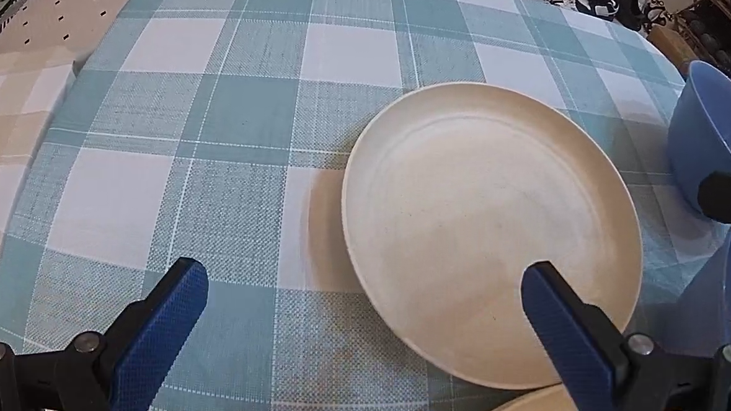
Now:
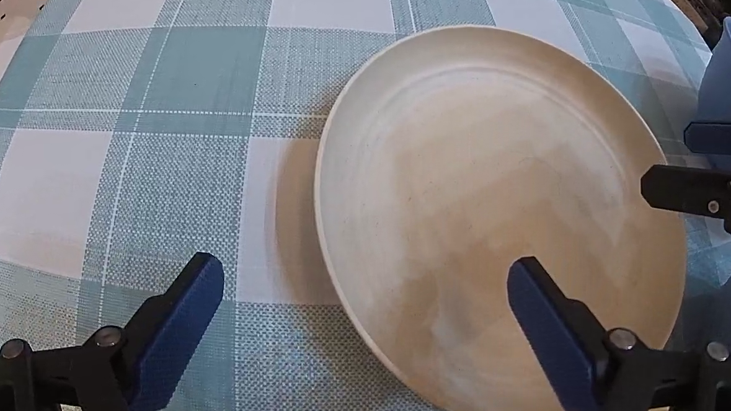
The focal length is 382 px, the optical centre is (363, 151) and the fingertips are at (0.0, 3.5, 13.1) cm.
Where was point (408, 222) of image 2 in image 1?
[414, 235]
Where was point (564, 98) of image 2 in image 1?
[542, 142]
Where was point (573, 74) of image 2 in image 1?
[550, 122]
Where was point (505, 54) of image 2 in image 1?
[493, 105]
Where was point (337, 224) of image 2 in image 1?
[360, 235]
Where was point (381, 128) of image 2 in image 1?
[392, 163]
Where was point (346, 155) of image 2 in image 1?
[366, 183]
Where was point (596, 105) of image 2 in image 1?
[569, 147]
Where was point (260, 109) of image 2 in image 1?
[295, 145]
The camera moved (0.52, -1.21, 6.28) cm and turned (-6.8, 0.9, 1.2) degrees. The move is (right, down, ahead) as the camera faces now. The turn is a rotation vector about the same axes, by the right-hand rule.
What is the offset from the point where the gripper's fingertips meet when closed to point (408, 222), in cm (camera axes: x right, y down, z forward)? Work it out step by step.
Match in image 1: (414, 235)
Lens distortion: small
Corrected for the turn = (414, 235) rotated by (6.8, -0.9, -1.2) degrees = (408, 187)
Parallax in y = 187 - 222 = -35 px
Pixels from centre = 187 - 151 = 36 px
Depth = (focal length · move down - pixels from centre · move ahead) / parallax = (382 · (-1.21) - 36 · 6.28) / (-35) = (-462.22 - 226.08) / (-35) = -688.3 / (-35) = 19.7 cm
Right of the camera ≈ 2.4 cm
Down from the camera ≈ 3.8 cm
Offset = (right, down, depth) - fingertips = (2.4, 3.8, 19.7) - (0.0, 3.5, 13.1) = (2.4, 0.3, 6.6) cm
Between the fingers? no
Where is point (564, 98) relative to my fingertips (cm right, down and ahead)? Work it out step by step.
Match in image 1: (542, 142)
Lens distortion: too large to triangulate
Estimated depth ≈ 23.5 cm
Right of the camera ≈ 13.9 cm
Down from the camera ≈ -3.6 cm
Offset = (right, down, depth) - fingertips = (13.9, -3.6, 23.5) - (0.0, 3.5, 13.1) = (13.9, -7.1, 10.4) cm
Between the fingers? no
